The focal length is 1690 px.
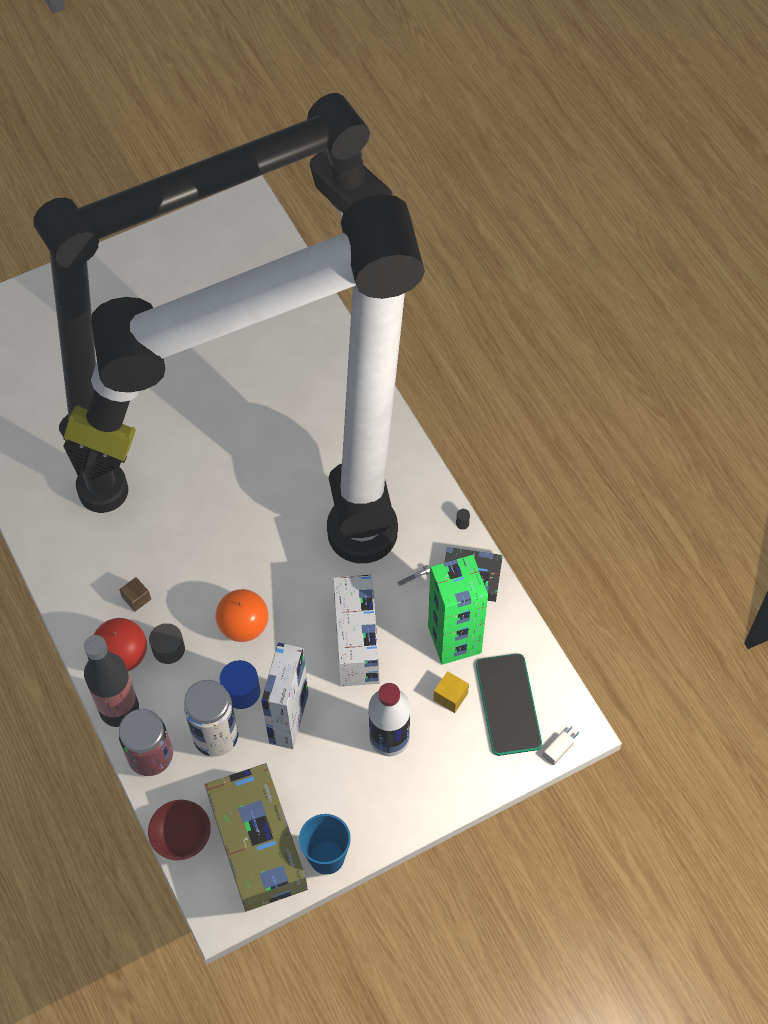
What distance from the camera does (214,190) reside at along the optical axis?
2.204 meters

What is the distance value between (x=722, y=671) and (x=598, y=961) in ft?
1.990

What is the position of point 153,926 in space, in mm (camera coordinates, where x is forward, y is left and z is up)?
(2975, 405, -729)

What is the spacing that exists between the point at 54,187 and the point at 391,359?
5.959 ft

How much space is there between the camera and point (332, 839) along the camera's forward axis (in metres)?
2.402

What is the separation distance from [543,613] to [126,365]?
4.406 feet

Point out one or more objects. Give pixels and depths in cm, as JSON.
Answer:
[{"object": "bottle", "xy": [389, 720], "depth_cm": 236.3}, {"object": "box", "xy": [457, 609], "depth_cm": 238.3}]

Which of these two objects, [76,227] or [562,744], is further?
[562,744]

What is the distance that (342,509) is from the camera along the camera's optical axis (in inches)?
98.98

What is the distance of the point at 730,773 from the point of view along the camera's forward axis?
10.179ft

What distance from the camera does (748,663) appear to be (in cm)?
320.6

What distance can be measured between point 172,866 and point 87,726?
802 mm

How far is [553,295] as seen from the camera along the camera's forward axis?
11.851 feet

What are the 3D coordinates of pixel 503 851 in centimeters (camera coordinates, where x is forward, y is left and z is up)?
(303.5, -21.4, -60.9)

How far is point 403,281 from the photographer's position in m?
2.009

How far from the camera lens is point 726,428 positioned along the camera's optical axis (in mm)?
3453

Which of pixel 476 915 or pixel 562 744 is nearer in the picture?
pixel 562 744

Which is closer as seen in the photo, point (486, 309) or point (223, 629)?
point (223, 629)
